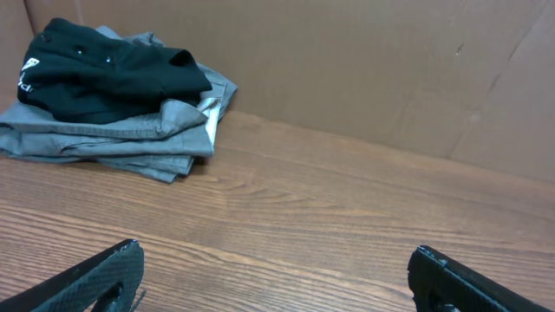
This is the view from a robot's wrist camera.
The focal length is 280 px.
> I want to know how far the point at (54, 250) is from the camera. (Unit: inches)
10.1 in
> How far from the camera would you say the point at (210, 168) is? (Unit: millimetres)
416 mm
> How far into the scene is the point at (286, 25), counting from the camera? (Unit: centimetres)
51.7 cm
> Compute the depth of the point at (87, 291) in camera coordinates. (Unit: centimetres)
6.8 cm
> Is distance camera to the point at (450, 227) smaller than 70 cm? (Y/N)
Y
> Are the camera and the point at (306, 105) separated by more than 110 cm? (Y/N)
N
